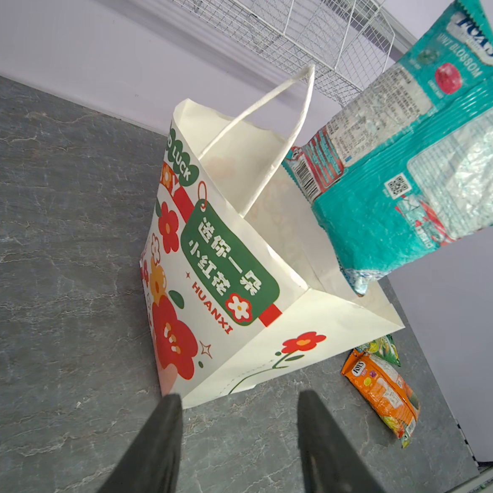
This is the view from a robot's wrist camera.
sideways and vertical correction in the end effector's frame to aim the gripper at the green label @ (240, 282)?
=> right 0.6 centimetres; down 3.3 centimetres
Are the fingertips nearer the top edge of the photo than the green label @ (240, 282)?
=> no
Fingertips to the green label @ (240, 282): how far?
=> ~12.8 centimetres
